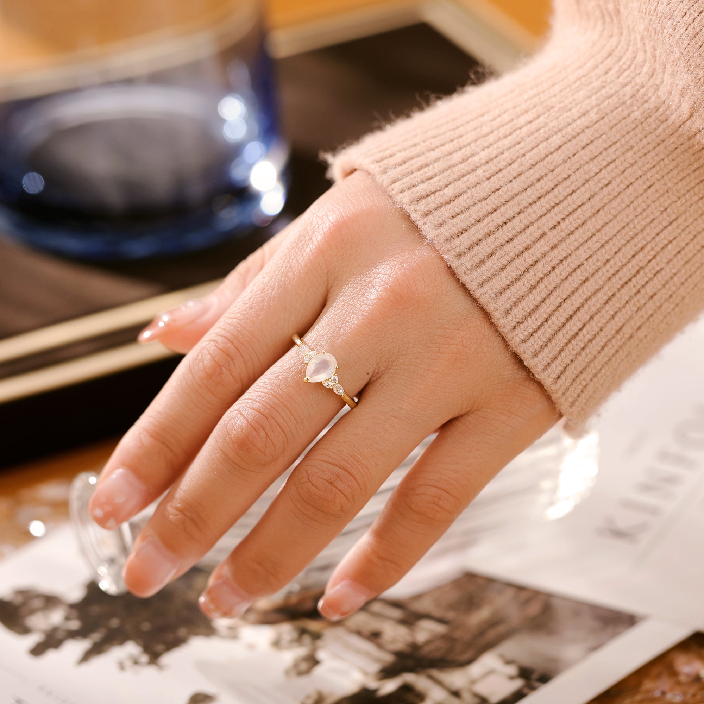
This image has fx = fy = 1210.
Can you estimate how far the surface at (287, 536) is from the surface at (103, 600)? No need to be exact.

approx 63 mm

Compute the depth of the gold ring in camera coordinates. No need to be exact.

Around 238 mm.

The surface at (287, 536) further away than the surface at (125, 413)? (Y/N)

N

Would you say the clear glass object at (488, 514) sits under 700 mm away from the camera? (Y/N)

Y

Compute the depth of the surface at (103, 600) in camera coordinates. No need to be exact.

I'd say 283 mm.

